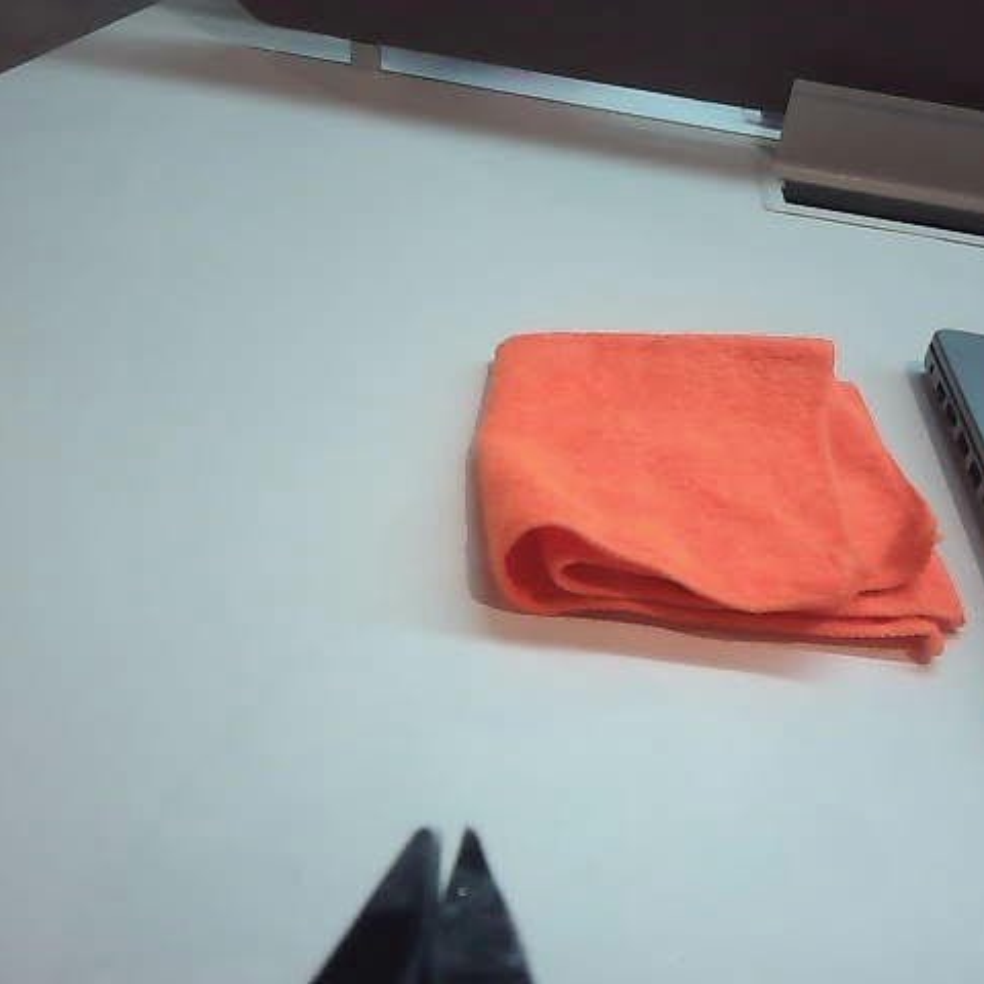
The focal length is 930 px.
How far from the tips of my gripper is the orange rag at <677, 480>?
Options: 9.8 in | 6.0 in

9.8 in

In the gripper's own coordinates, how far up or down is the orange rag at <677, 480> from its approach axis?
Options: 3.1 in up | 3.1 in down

3.1 in down

